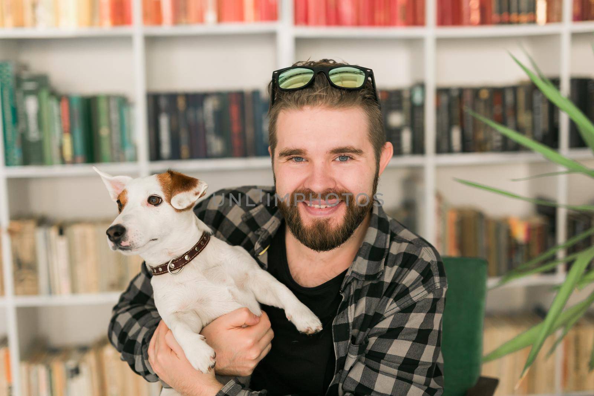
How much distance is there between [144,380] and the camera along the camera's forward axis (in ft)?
6.90

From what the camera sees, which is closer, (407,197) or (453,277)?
(453,277)

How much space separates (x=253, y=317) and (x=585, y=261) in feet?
2.41

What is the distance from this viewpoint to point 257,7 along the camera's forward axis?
2049mm

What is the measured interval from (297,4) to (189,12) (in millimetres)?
464

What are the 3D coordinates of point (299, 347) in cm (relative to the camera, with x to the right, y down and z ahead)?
(1, 36, 115)

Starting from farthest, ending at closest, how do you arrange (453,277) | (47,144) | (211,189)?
(211,189) → (47,144) → (453,277)

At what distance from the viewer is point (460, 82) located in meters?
2.45

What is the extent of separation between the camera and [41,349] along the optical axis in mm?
2348

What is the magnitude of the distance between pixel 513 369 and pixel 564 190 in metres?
0.88

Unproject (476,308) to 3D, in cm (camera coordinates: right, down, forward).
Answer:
(49, 30, 131)

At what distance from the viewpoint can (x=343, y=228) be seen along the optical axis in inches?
46.4

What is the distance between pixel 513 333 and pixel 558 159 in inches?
53.2

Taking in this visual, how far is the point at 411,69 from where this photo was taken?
2.32 metres

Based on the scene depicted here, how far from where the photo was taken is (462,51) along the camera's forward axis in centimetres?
242

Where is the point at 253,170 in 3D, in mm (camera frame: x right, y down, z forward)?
(-220, -138, 2396)

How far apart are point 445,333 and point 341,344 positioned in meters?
0.37

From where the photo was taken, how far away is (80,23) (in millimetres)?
1990

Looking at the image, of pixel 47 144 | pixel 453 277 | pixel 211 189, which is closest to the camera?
pixel 453 277

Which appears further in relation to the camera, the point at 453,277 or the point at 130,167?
the point at 130,167

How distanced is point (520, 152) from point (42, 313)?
7.98ft

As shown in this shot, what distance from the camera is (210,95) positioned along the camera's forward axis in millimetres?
2080

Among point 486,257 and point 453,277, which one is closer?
point 453,277
